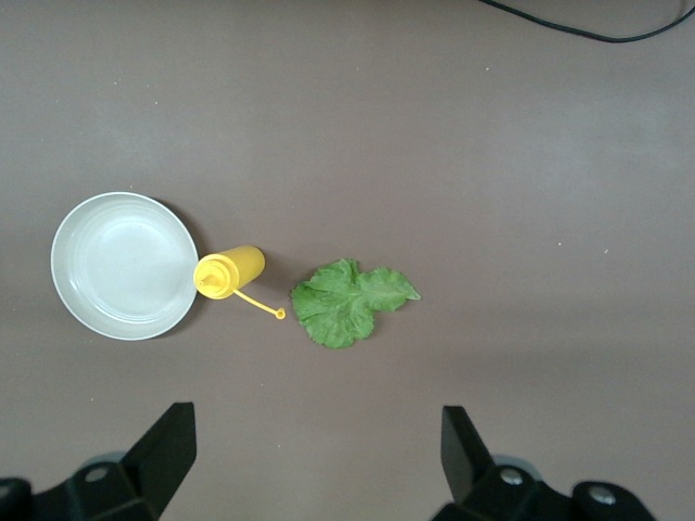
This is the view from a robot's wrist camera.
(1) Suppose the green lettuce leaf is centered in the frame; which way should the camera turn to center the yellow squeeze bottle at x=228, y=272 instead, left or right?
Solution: left
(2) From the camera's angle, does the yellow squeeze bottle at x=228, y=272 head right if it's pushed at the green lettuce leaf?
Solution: yes
